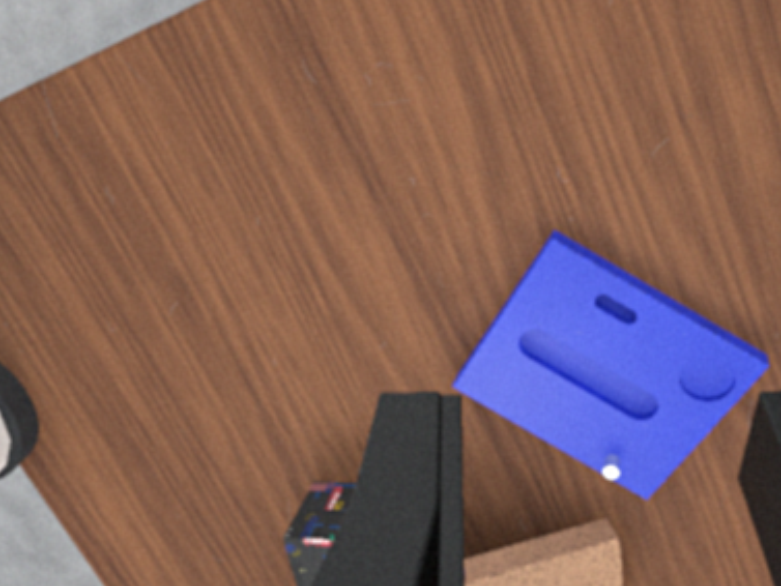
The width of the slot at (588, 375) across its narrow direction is 1.7 cm.
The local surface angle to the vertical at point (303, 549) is 88 degrees.
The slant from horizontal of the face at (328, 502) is 90 degrees.
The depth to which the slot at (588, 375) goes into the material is 0.5 cm.
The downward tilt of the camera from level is 58 degrees.
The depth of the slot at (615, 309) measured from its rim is 0.6 cm.
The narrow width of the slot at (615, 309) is 0.8 cm.
